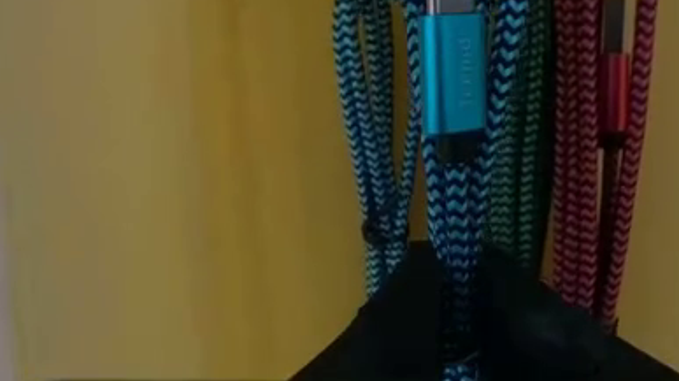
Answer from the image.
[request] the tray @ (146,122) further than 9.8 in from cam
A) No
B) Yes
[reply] A
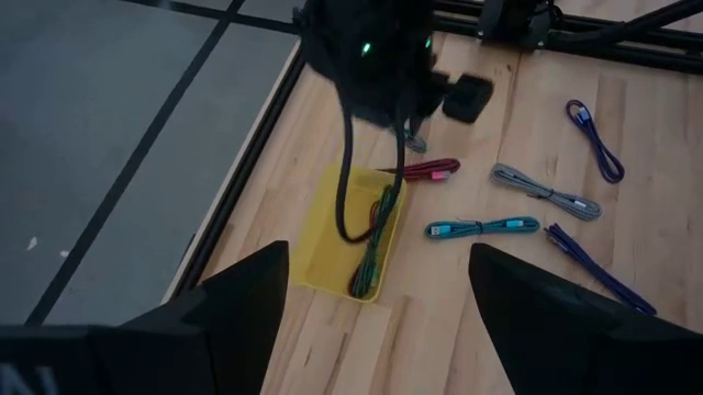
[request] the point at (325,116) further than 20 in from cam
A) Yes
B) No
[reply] A
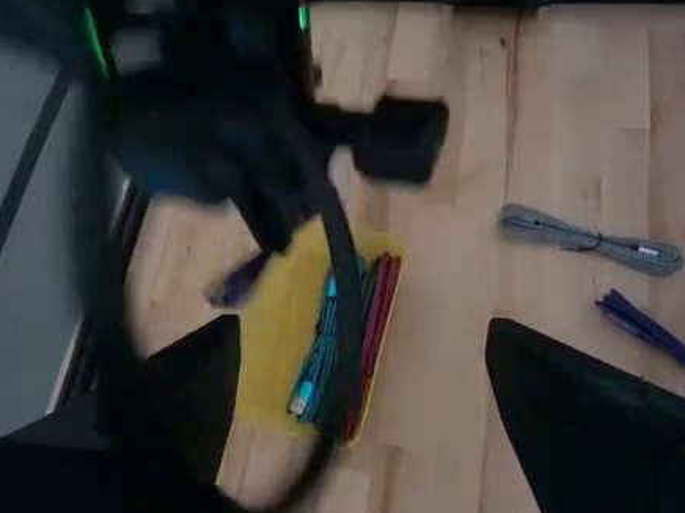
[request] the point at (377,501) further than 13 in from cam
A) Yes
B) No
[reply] A
